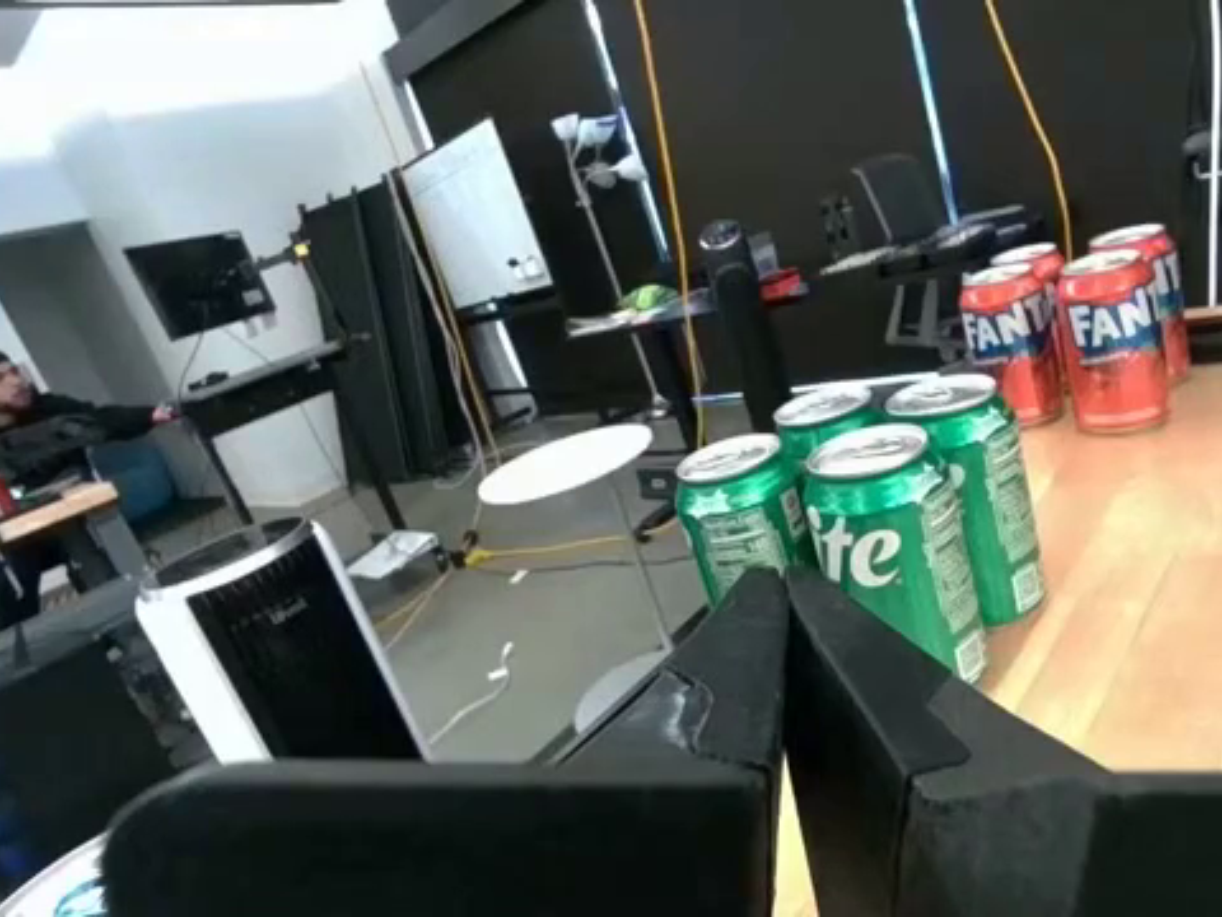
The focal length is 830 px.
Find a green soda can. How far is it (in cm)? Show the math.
Pixel: (831, 411)
Edge pixels: (783, 440), (868, 390)
Size in the image = √((868 - 783)² + (440 - 390)²) = 99 px
True size ≈ 5.3 cm
Distance from the camera = focal length × true size / size in the image = 830 × 5.3 / 99 = 44.4 cm
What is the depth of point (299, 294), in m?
4.081
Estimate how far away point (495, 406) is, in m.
4.934
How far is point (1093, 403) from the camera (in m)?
0.614
